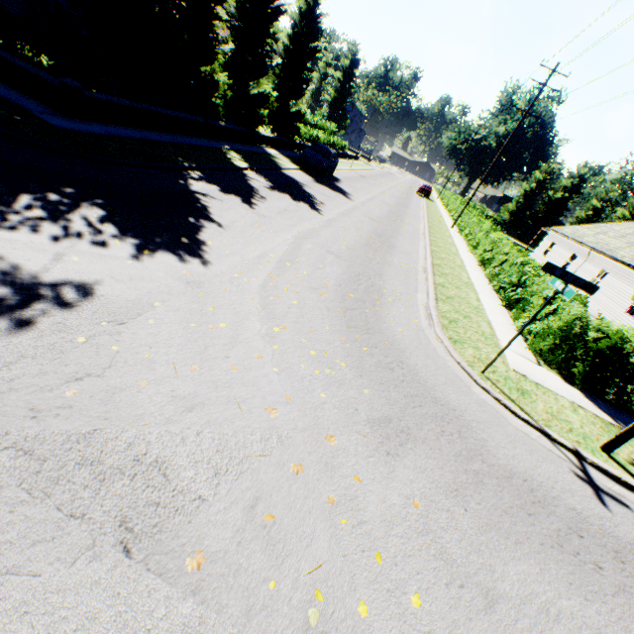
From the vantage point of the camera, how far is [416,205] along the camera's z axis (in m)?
32.2

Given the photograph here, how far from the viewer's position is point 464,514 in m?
3.70

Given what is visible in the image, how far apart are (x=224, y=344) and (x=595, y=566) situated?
5.43 meters

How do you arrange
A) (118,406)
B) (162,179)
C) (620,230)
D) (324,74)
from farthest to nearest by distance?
(324,74) > (620,230) > (162,179) > (118,406)

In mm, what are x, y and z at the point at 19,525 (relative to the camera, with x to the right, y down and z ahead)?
(-2029, 1421, 2160)

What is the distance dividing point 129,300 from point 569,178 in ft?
218

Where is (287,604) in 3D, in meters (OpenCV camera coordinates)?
(-0.22, 2.17, 2.39)

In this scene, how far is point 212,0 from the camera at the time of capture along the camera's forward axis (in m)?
13.3

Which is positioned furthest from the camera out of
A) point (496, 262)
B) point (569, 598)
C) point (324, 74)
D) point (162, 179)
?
point (324, 74)

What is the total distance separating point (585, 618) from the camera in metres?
3.27

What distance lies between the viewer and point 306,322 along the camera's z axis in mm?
5711

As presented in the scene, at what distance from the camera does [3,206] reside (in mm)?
4887

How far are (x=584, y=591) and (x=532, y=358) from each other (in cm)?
638

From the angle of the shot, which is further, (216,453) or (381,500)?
(381,500)

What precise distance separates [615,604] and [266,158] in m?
19.9

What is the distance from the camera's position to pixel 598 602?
348 cm

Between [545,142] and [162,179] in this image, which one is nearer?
[162,179]

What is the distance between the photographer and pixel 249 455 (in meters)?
3.23

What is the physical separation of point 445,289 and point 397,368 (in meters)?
6.17

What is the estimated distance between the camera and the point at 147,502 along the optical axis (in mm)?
2557

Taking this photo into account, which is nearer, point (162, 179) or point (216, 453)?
point (216, 453)

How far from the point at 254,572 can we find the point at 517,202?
63.9 meters

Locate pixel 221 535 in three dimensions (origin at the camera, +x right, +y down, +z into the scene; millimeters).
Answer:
(-777, 1776, 2578)
